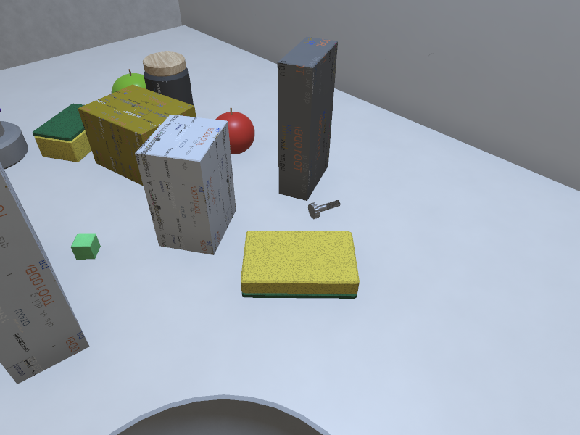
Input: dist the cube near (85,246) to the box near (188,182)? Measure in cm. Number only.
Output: 14
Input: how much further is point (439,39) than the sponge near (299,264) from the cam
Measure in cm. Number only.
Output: 18
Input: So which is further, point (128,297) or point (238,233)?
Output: point (238,233)
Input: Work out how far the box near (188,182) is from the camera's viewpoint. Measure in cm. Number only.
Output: 41
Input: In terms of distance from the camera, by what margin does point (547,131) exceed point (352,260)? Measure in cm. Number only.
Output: 13
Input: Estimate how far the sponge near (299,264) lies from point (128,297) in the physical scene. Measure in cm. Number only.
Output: 17
